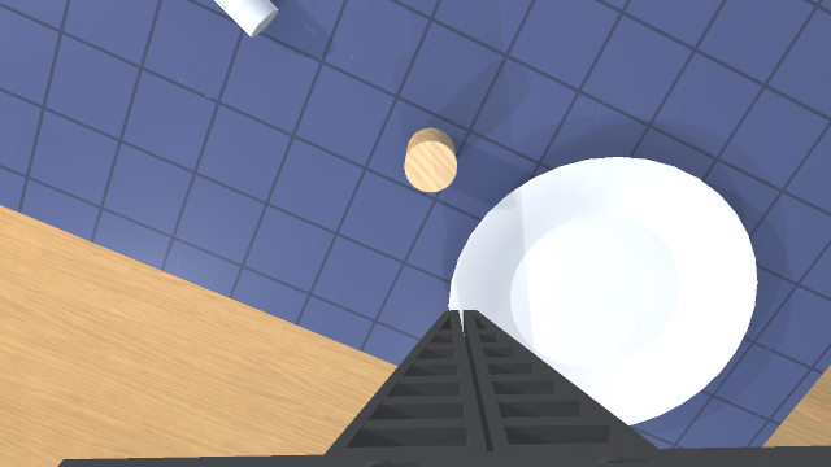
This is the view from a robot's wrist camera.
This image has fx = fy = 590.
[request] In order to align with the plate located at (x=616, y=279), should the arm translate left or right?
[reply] right
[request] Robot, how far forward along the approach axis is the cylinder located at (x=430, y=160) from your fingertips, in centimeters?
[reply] 24.2
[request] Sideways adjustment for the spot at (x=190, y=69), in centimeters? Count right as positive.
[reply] -17.2
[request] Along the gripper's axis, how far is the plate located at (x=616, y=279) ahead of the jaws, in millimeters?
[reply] 285
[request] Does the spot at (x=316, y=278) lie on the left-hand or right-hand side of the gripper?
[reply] left
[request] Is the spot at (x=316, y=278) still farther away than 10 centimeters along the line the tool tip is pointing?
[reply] Yes
